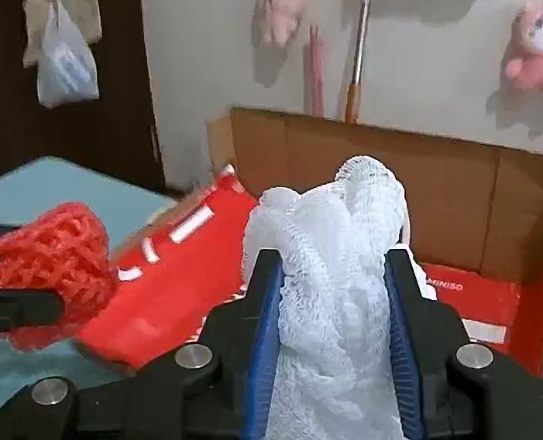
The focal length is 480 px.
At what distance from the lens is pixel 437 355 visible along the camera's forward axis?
0.081 metres

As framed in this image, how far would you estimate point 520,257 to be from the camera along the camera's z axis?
1.314 feet

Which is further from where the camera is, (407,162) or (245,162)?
(245,162)

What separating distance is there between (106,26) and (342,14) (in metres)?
0.862

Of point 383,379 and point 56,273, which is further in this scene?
point 56,273

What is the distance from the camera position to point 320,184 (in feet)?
1.589

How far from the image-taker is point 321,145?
0.460 metres

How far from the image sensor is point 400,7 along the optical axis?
3.823 feet

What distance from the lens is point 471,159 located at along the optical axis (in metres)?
0.385

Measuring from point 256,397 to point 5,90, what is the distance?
4.968 ft

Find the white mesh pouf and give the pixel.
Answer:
(334, 307)

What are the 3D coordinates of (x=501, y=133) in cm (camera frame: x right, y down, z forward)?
(63.0, -22.6, 118.9)

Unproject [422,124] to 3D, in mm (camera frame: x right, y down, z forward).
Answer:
(434, -270, 1308)

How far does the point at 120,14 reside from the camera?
1582 mm

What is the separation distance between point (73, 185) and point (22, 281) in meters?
0.523

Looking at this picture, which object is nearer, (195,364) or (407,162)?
(195,364)

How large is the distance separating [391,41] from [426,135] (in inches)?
37.57

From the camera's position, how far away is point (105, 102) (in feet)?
5.443
